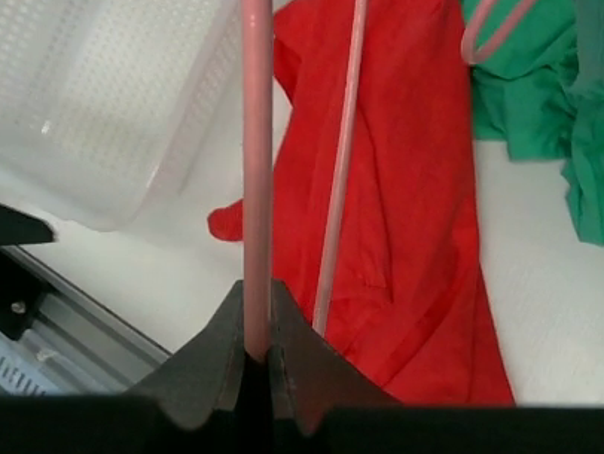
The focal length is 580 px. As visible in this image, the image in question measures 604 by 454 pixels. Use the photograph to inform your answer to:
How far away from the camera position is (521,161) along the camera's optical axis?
0.47 metres

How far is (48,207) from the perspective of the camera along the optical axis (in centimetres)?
47.0

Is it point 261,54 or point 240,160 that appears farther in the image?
point 240,160

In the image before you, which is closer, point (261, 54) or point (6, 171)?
point (261, 54)

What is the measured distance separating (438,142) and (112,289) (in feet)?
1.10

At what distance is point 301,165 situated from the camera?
481 millimetres

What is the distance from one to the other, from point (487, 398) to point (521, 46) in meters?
0.26

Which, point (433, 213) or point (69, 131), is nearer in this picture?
point (433, 213)

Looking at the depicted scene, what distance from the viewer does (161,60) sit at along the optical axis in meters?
0.58

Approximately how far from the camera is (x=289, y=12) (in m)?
0.53

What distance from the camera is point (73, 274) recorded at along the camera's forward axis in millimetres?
576

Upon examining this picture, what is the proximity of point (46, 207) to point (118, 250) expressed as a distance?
10.7cm

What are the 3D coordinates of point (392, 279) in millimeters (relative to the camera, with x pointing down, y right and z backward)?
(39, 66, -436)

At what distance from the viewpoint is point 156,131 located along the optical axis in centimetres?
56.8

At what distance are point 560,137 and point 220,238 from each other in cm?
27.8

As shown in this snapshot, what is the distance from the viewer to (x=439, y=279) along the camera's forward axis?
0.44 metres

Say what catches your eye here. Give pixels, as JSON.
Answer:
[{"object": "hanger", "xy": [255, 130]}]

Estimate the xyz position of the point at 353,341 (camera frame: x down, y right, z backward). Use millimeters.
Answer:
(89, 39, -456)
